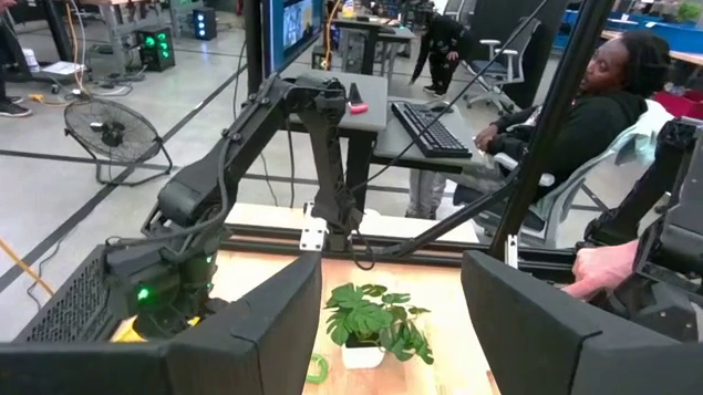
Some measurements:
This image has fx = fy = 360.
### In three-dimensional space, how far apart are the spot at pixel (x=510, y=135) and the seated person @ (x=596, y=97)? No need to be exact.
~0.4 metres.

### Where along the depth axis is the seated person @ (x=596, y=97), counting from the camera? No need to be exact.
~1.4 metres.

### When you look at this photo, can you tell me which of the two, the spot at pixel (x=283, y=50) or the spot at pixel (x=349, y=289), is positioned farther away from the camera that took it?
The spot at pixel (x=283, y=50).

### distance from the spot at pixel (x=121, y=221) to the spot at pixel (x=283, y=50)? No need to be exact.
~1.7 metres.

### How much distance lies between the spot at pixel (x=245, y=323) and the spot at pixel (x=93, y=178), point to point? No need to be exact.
~3.1 metres.

